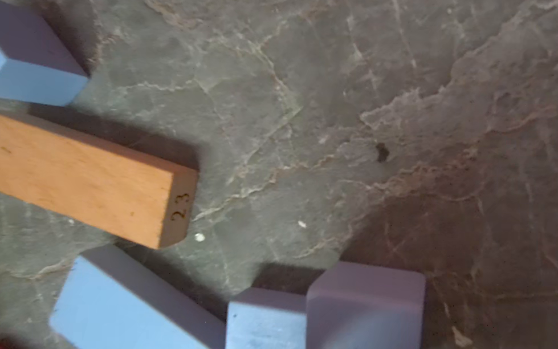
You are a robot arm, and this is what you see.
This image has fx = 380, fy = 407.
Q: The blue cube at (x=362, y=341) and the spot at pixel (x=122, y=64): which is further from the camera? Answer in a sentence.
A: Given the blue cube at (x=362, y=341) and the spot at pixel (x=122, y=64), the farther one from the lens is the spot at pixel (x=122, y=64).
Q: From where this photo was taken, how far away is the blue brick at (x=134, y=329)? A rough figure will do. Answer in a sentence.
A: The camera depth at the blue brick at (x=134, y=329) is 14 centimetres.
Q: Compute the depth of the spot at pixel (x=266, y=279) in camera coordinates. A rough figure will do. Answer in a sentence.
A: The camera is separated from the spot at pixel (x=266, y=279) by 14 centimetres.
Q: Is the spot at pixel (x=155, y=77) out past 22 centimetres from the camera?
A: no
